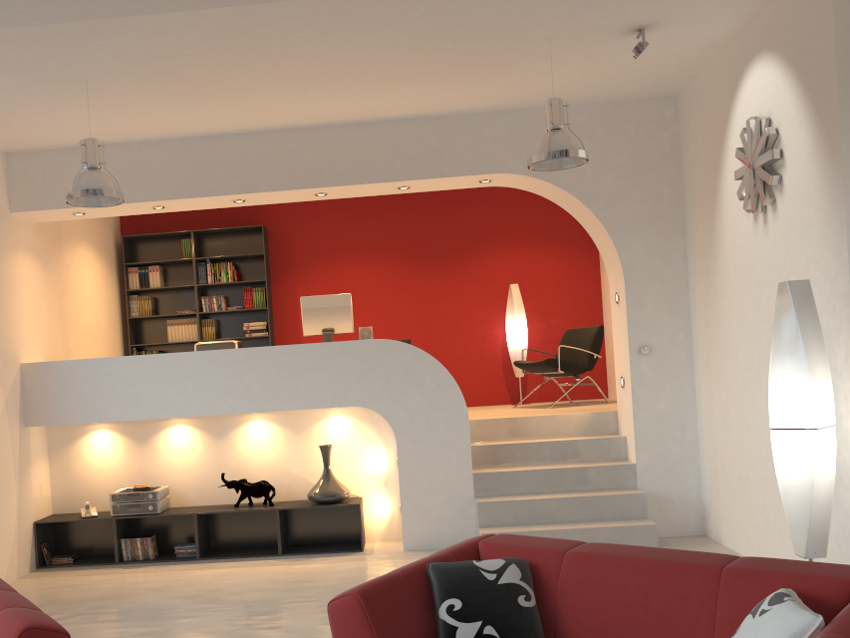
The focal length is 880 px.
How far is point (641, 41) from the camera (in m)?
5.50
